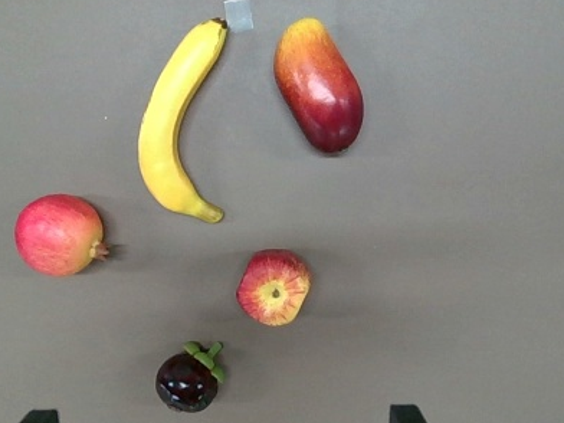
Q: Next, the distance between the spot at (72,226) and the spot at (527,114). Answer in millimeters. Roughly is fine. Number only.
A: 438
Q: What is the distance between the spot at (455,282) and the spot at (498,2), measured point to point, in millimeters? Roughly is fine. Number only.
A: 271
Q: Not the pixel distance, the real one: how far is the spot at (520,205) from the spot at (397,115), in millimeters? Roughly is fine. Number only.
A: 149
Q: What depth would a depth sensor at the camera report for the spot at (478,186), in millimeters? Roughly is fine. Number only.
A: 549
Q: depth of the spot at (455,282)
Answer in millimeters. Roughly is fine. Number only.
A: 565
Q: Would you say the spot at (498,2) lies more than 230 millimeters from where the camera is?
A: Yes.
